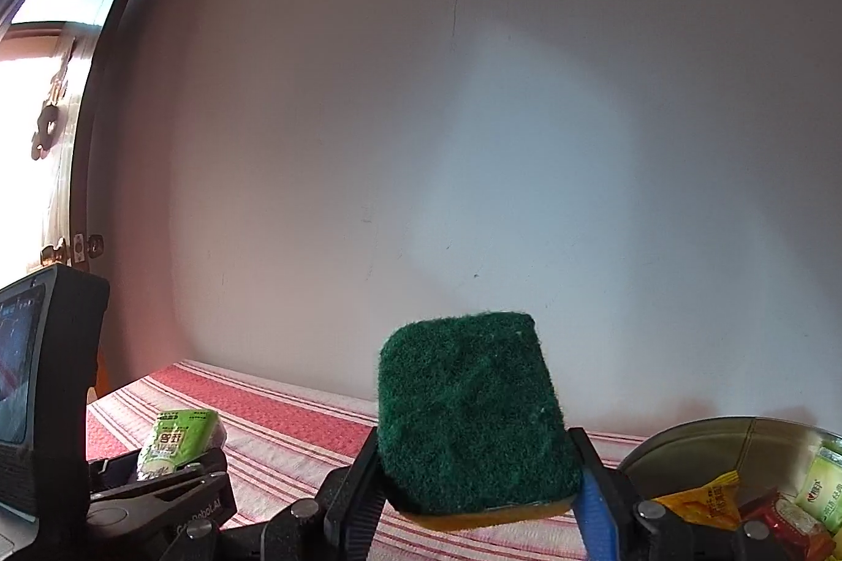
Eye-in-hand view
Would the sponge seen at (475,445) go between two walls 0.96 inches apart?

no

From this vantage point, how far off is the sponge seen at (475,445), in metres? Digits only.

0.087

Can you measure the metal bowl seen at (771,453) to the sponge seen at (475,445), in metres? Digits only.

0.259

